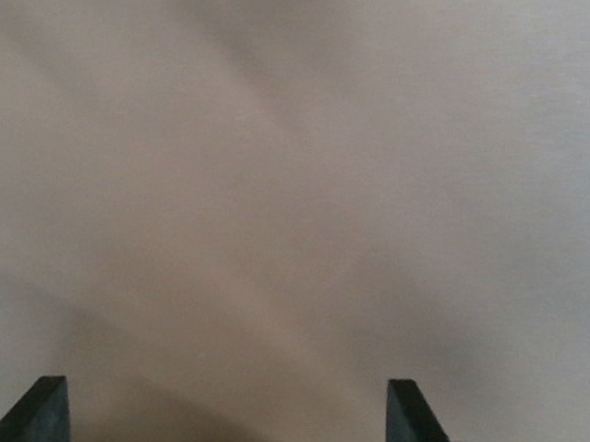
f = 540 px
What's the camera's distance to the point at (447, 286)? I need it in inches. 11.4 in
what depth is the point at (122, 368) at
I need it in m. 0.368 m
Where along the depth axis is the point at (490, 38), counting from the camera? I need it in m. 0.221 m
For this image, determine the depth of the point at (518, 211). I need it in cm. 26.1 cm
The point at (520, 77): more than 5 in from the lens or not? yep
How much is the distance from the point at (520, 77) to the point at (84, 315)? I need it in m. 0.287 m
